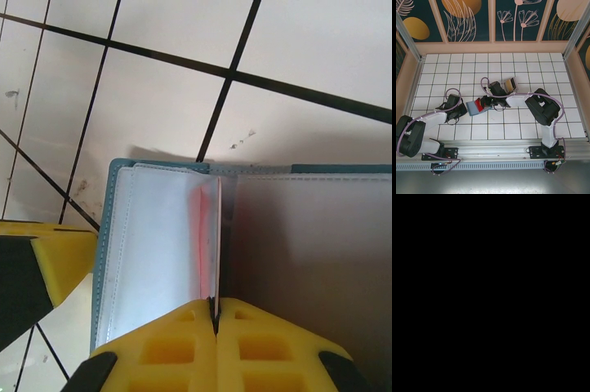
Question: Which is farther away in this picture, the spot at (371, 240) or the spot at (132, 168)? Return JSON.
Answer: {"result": "spot at (132, 168)"}

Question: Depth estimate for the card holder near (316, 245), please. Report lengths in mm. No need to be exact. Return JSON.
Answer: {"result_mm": 90}

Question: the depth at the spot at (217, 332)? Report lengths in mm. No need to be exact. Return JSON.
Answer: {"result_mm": 71}

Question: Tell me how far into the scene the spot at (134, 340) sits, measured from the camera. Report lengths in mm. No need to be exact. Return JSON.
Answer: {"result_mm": 68}

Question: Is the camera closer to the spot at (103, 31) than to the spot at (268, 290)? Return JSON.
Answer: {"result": false}

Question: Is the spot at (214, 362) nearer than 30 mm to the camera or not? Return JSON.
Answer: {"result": false}

